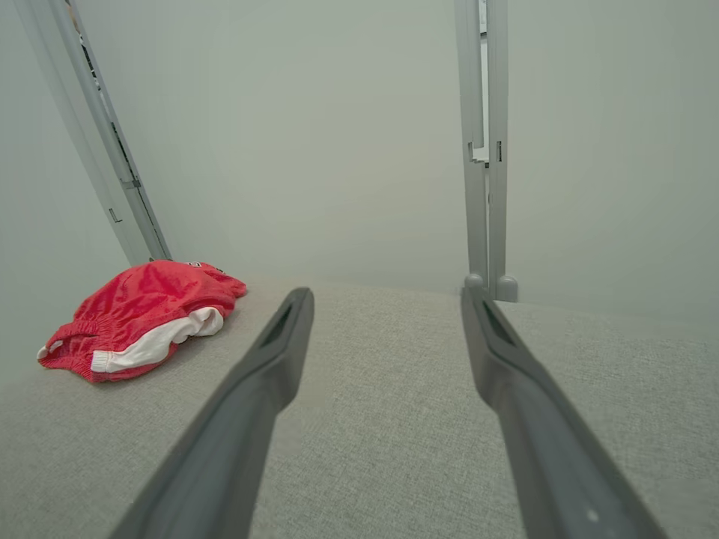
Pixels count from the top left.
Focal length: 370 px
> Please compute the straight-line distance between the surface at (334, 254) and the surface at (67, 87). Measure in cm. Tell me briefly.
The 3D distance between the surface at (334, 254) and the surface at (67, 87) comes to 77.7 cm.
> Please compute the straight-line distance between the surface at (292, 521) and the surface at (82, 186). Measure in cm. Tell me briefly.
The 3D distance between the surface at (292, 521) and the surface at (82, 186) comes to 93.6 cm.
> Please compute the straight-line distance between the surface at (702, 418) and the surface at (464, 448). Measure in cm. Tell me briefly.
The 3D distance between the surface at (702, 418) and the surface at (464, 448) comes to 16.5 cm.
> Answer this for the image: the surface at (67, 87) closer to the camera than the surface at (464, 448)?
no
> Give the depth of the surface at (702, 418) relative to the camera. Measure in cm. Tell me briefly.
In camera coordinates, the surface at (702, 418) has a depth of 23.7 cm.
